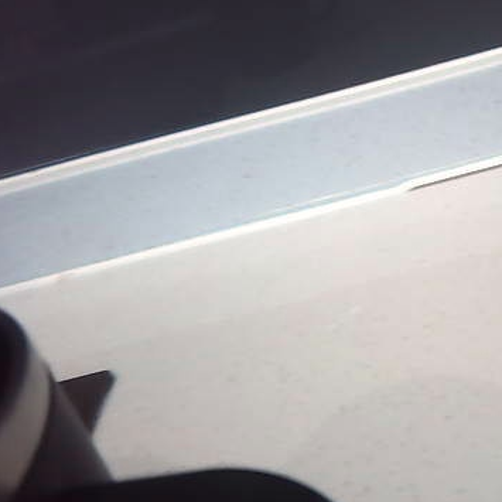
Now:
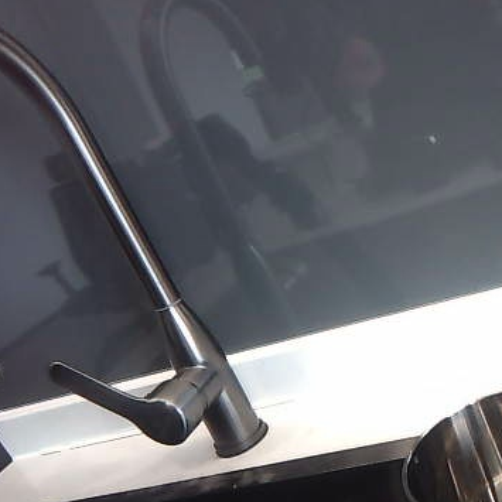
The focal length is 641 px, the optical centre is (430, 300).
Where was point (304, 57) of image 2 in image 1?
out of view
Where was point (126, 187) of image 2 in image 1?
out of view
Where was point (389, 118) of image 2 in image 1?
out of view
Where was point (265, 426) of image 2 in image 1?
out of view
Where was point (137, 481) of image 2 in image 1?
out of view
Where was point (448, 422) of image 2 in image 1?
out of view
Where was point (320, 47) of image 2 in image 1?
out of view
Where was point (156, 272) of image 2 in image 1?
out of view
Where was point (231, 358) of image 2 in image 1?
out of view
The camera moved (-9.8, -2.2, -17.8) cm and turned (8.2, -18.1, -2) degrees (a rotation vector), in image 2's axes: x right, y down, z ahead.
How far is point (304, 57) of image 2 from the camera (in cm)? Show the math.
Match in image 1: out of view, so can't triangulate
Depth by eye ≈ 50.1 cm
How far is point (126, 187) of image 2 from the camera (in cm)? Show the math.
Match in image 1: out of view, so can't triangulate
Depth by eye ≈ 57.2 cm
